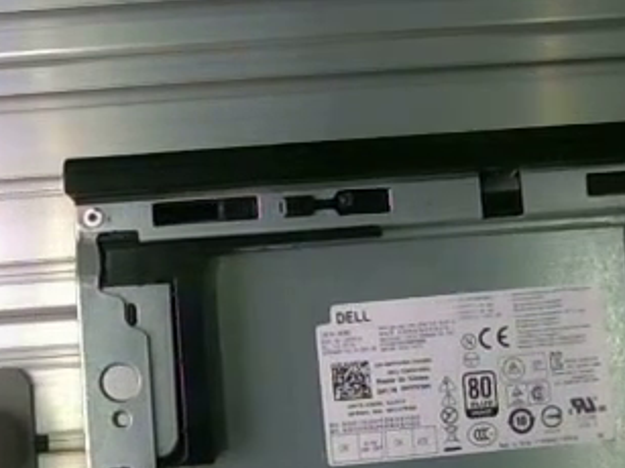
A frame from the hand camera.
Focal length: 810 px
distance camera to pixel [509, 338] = 8.6 in
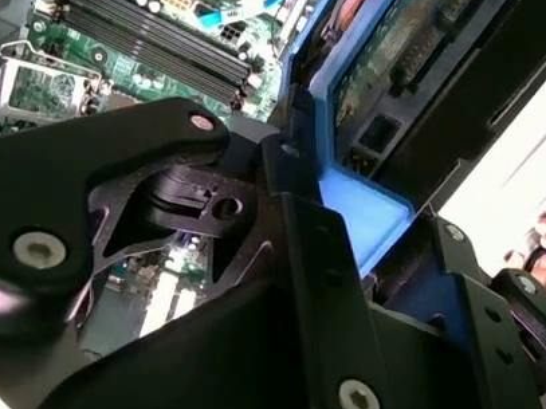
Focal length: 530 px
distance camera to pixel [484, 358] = 3.2 in
